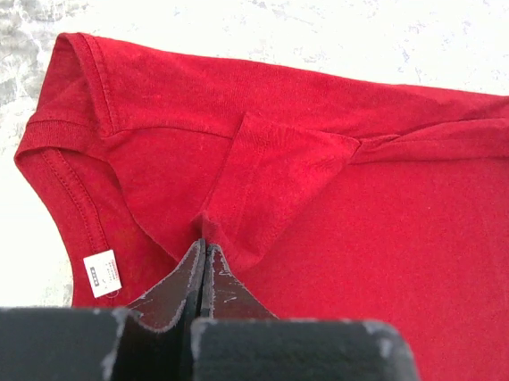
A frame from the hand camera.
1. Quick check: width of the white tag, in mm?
around 18 mm
